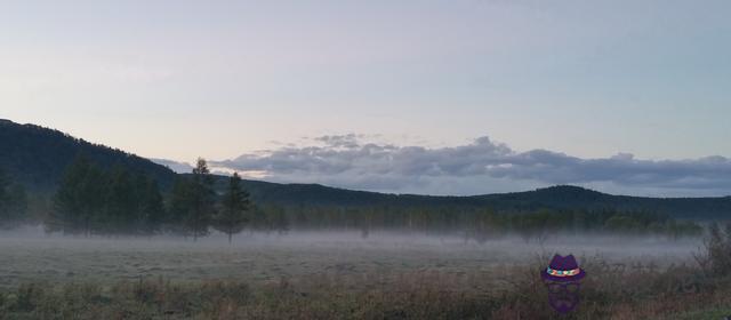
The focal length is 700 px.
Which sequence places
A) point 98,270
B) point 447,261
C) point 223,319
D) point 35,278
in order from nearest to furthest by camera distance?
point 223,319, point 35,278, point 98,270, point 447,261

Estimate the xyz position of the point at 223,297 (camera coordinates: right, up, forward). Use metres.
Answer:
(-4.32, -4.18, 21.16)

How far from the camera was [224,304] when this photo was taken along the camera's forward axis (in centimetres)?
1941

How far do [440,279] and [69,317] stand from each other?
13.7 m

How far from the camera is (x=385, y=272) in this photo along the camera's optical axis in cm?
3288

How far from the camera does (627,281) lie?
23.8 metres

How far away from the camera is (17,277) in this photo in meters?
26.5

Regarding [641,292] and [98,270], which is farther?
[98,270]

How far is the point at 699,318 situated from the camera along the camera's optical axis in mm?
15516

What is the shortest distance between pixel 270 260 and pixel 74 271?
50.6 feet

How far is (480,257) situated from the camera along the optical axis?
2157 inches

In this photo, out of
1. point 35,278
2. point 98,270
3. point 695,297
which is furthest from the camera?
point 98,270

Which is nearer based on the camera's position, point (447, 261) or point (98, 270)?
point (98, 270)

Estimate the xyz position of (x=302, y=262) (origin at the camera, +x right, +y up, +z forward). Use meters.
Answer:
(-3.83, -6.17, 42.00)

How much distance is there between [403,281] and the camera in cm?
2467

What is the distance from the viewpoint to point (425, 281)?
24.9 m

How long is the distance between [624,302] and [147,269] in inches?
869

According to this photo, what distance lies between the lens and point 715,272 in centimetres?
2594

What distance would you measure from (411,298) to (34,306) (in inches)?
402

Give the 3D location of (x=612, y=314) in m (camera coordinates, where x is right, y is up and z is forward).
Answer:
(6.56, -4.11, 18.47)

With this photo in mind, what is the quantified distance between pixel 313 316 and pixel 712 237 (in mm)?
18220

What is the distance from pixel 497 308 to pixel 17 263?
80.9ft

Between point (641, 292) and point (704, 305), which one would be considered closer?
point (704, 305)
